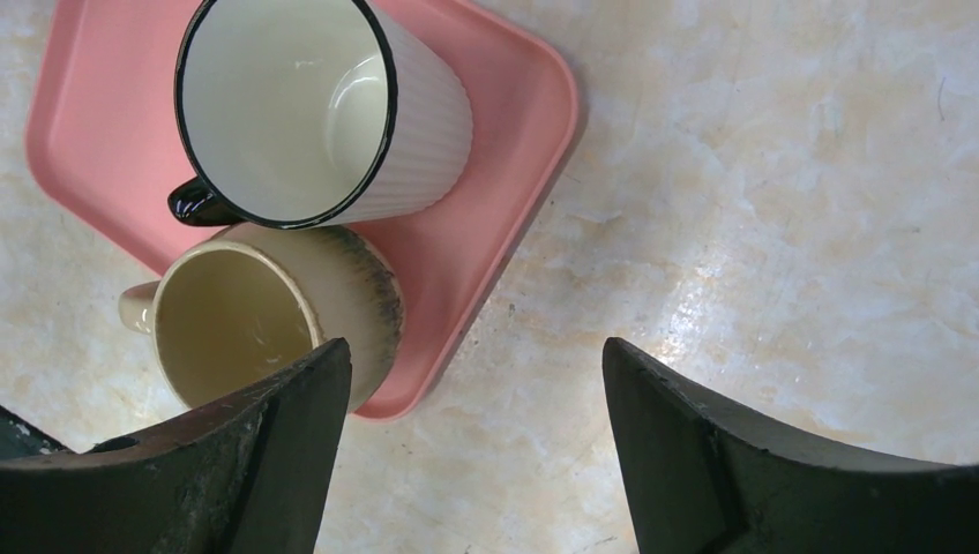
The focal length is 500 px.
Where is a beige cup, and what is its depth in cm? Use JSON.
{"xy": [270, 291], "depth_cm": 24.3}
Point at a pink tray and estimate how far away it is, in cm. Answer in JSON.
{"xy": [106, 161], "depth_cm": 31.6}
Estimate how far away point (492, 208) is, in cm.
25.7
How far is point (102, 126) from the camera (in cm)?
31.3
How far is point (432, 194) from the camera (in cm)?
23.8
